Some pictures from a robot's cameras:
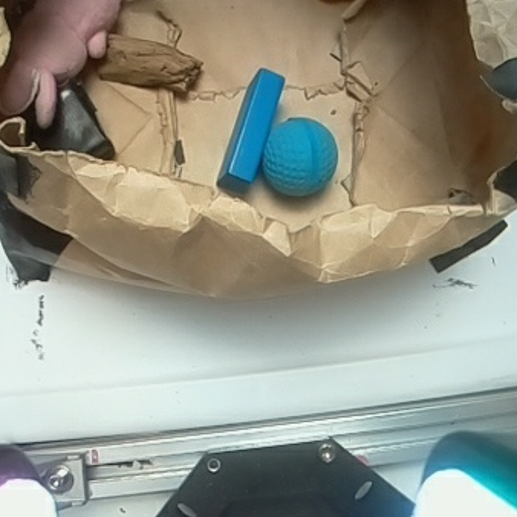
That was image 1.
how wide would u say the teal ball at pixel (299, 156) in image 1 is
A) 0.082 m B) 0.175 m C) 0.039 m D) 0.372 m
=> C
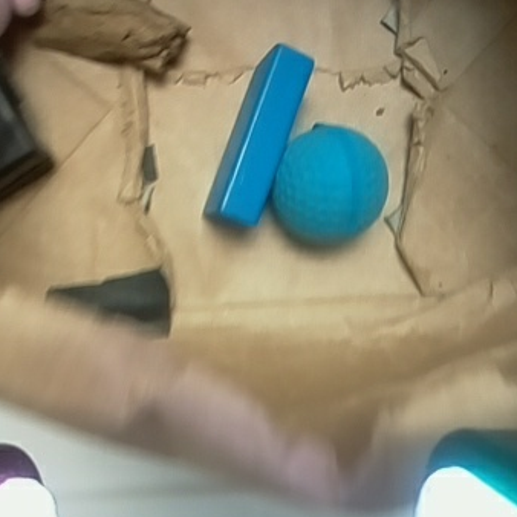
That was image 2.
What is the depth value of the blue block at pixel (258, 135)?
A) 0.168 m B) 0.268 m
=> A
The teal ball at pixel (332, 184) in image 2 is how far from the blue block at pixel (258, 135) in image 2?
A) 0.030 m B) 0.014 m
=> A
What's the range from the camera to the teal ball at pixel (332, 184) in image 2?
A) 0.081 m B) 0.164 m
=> B
